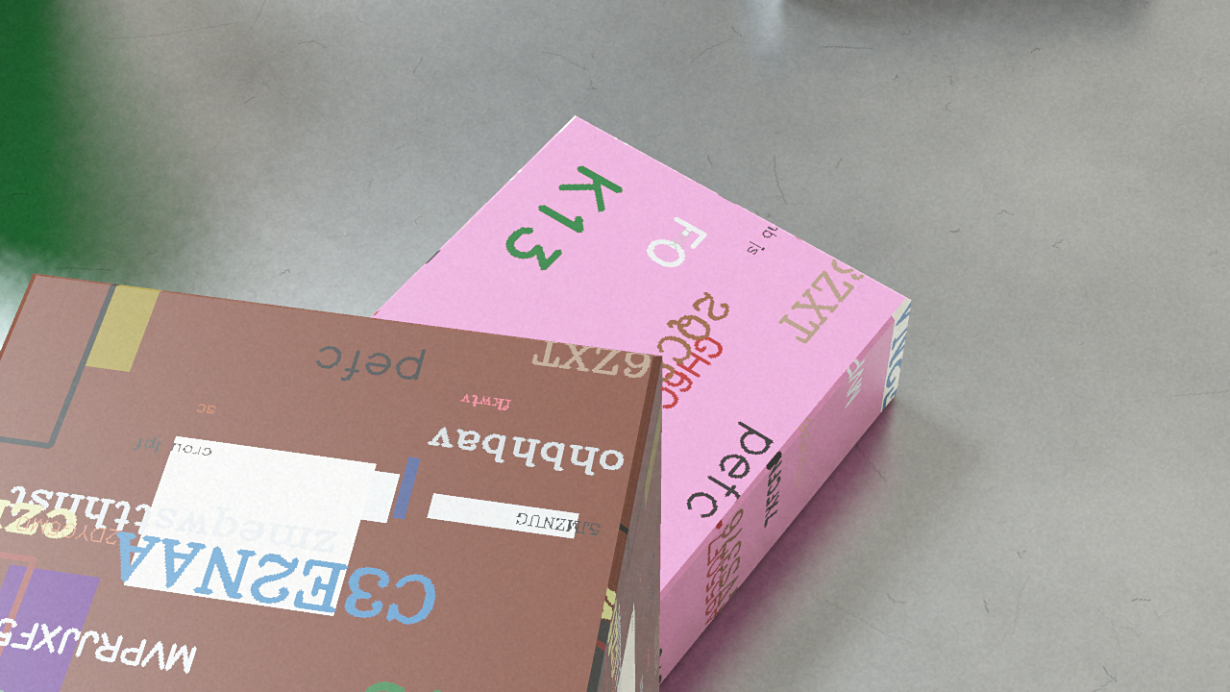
Weighing pixel (507, 605) against pixel (593, 334) for camera distance, the nearer is pixel (507, 605).
The image puts pixel (615, 140) at a depth of 0.40 meters.
A string stretched from pixel (651, 565) to pixel (553, 606) would measure 0.04 meters.
As the crow flies, pixel (950, 160) to pixel (507, 605) is 0.26 meters.
In this image, pixel (578, 256) is behind pixel (651, 565) by roughly 0.16 meters.
Pixel (950, 160) appears at a camera distance of 0.44 meters.
From the viewpoint of this photo, pixel (553, 606) is 0.19 meters away.
Measured in 3D, the distance from pixel (593, 334) to pixel (615, 140) is 0.05 meters.
